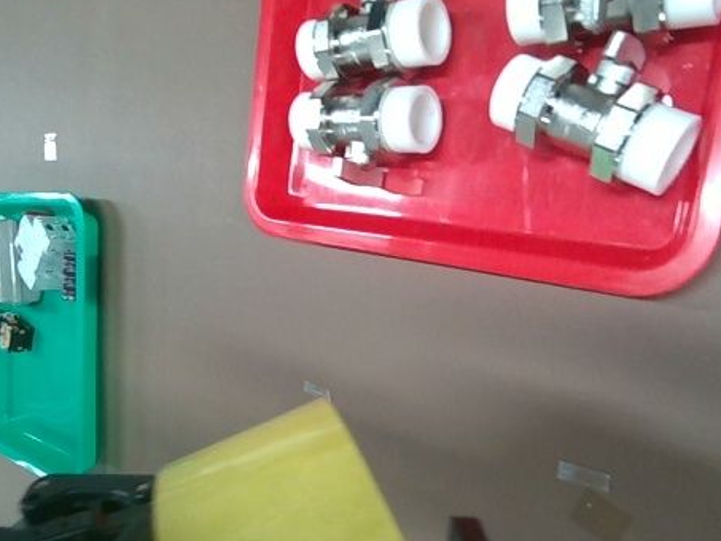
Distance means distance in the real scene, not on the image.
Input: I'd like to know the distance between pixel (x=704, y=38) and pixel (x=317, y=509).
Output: 0.307 meters.
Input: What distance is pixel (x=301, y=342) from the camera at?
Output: 0.492 meters.
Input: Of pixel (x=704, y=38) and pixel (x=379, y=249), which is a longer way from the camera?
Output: Pixel (x=379, y=249).
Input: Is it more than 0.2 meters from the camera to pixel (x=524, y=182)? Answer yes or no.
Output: Yes.
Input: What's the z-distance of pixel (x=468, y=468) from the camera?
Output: 0.403 meters.
